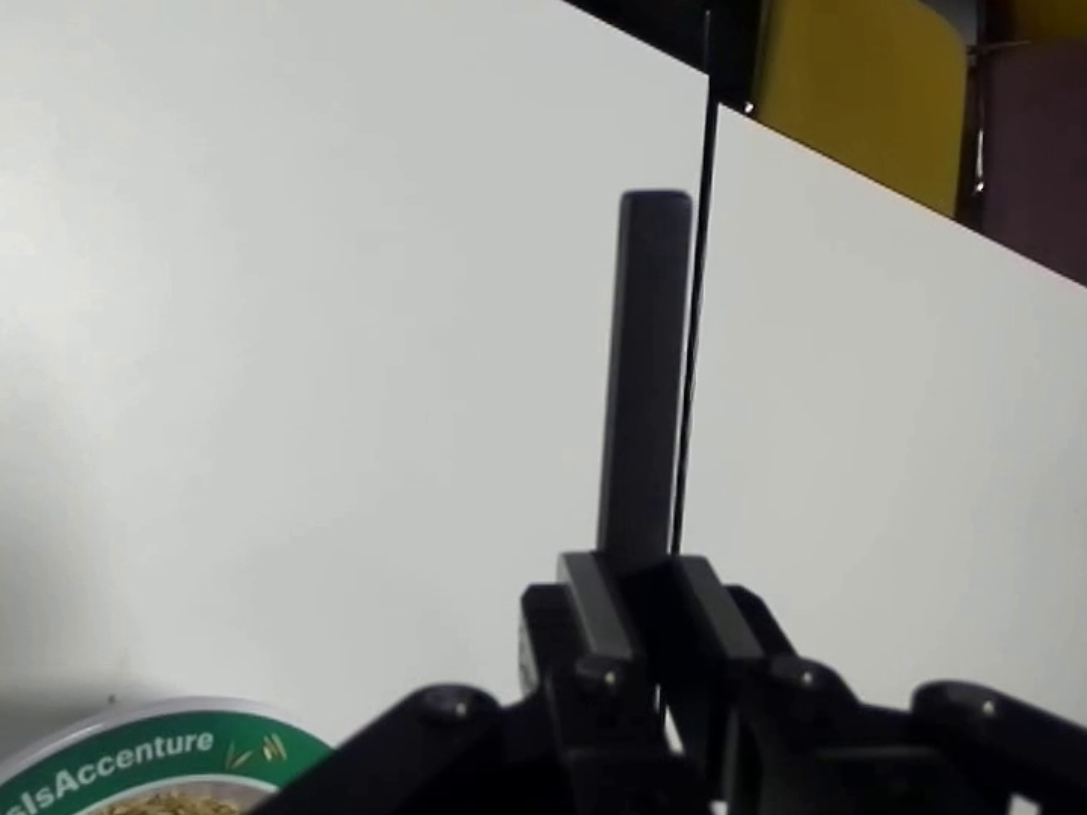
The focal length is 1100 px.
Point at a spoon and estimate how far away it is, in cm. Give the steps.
Location: (646, 381)
Endpoints: (634, 568), (660, 191)
Size in pixels = sqrt((660 - 634)**2 + (568 - 191)**2) = 378 px
True size ~ 5.5 cm
Distance from the camera = focal length * true size / size in pixels = 1100 * 5.5 / 378 = 16.0 cm
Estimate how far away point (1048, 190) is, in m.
1.450
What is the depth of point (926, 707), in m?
0.125
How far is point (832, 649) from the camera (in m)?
0.587
